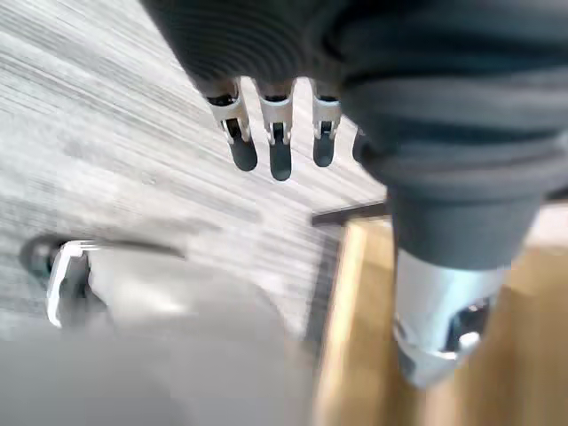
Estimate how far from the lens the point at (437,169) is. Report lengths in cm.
4.5cm.

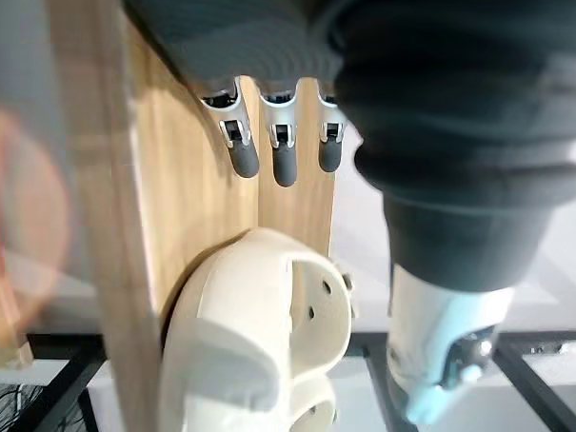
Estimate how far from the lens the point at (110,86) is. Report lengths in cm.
5.1cm.

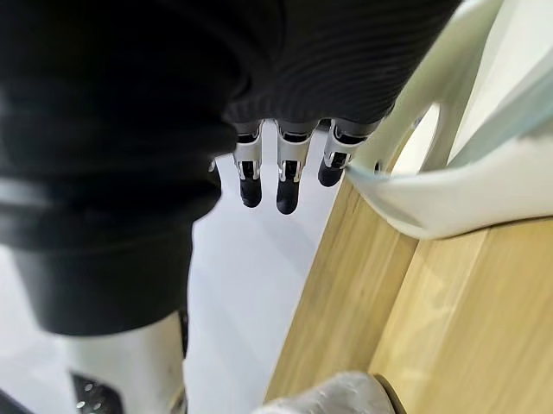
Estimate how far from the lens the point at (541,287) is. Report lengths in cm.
7.1cm.

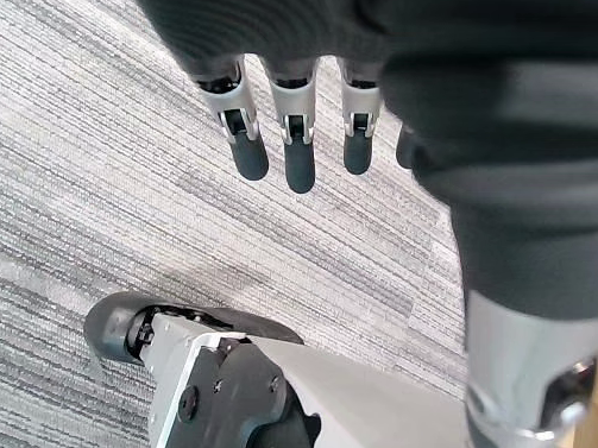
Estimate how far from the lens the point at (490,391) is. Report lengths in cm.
5.8cm.

